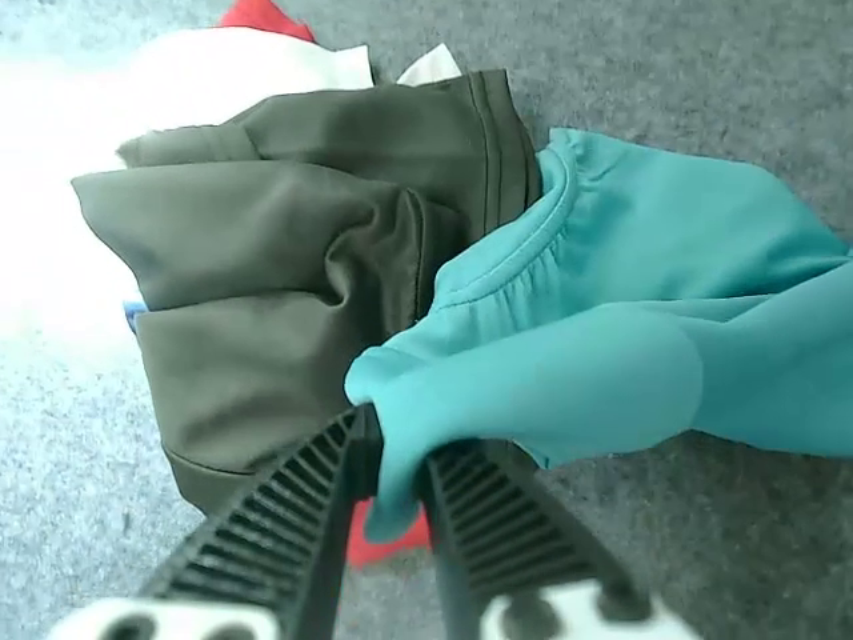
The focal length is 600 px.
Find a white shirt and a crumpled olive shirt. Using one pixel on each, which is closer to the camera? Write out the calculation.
White shirt: pixel (268, 74), depth ≈ 33.6 cm
Crumpled olive shirt: pixel (281, 267), depth ≈ 24.4 cm
Comparison: 24.4 < 33.6
Answer: crumpled olive shirt
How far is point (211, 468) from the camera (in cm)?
25.0
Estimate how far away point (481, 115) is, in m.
0.277
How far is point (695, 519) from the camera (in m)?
0.276
